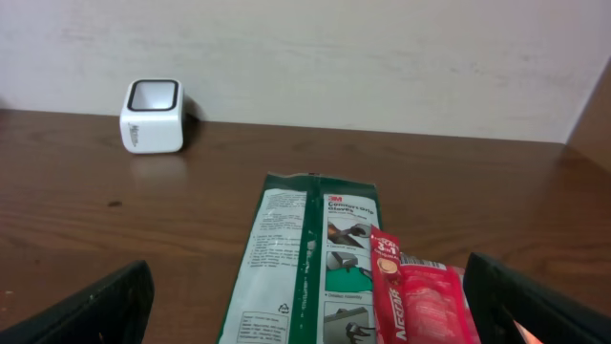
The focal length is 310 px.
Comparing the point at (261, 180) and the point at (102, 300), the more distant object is the point at (261, 180).
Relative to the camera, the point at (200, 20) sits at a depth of 515 mm.
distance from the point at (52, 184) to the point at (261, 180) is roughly 274 mm
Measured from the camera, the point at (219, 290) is 287 mm away.
